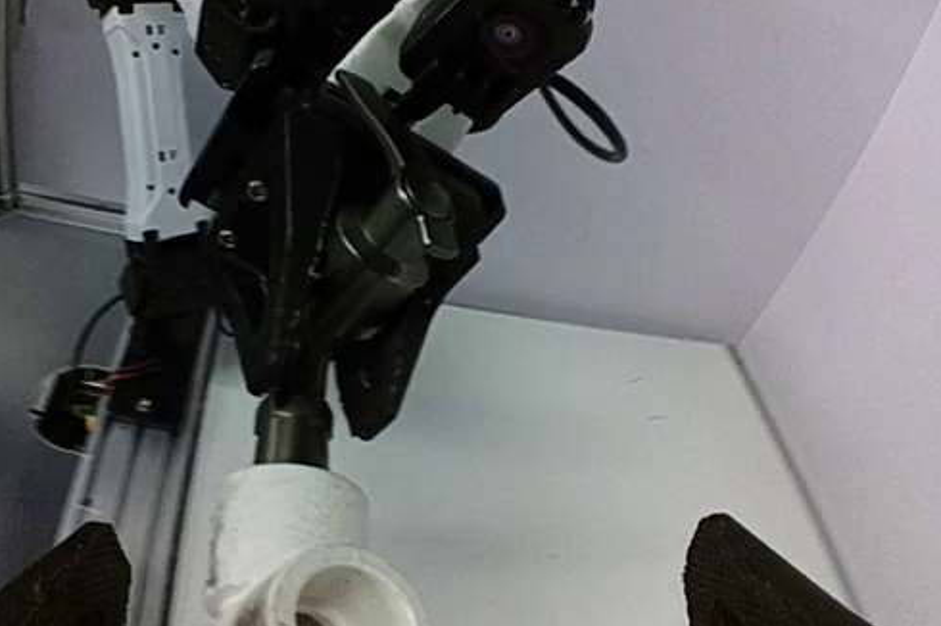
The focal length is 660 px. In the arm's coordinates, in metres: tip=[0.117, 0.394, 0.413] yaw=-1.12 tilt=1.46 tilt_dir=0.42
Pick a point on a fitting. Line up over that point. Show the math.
Fitting: pixel (312, 580)
Spot straight below the gripper: (392, 605)
Error right in the image ≈ -0.015 m
Error up in the image ≈ 0.002 m
Image right, in the arm's axes = (cos(yaw), sin(yaw)) = (cos(-1.12), sin(-1.12)) = (0.436, -0.900)
Image up, in the arm's axes = (-sin(yaw), cos(yaw)) = (0.900, 0.436)
Move = error right * image right + error up * image up = -0.015 * (0.436, -0.900) + 0.002 * (0.900, 0.436) = (-0.005, 0.014) m
Goal = tip + move = (0.117, 0.394) + (-0.005, 0.014) = (0.112, 0.408) m
Distance to move = sqrt((-0.005)^2 + 0.014^2) = 0.015 m
Lined up already (within 0.02 m)? 0.015 < 0.02, so yes
